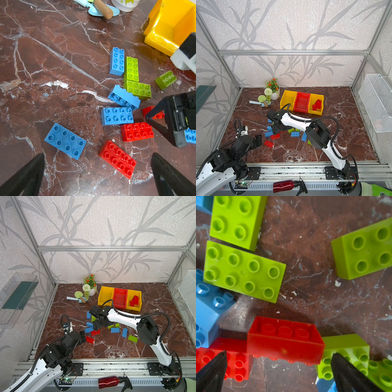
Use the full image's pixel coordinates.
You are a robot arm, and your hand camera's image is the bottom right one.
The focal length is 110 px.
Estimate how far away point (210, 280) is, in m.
0.087
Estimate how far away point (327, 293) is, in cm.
11.0
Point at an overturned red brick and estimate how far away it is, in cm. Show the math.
Position in the image: (284, 343)
Edges: (247, 335), (324, 347)
Span in the image = √((324 - 247)² + (347 - 335)²) = 78 px
Real span ≈ 6.3 cm
Distance from the camera = focal length · real span / span in the image = 110 · 6.3 / 78 = 8.9 cm
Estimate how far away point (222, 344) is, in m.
0.116
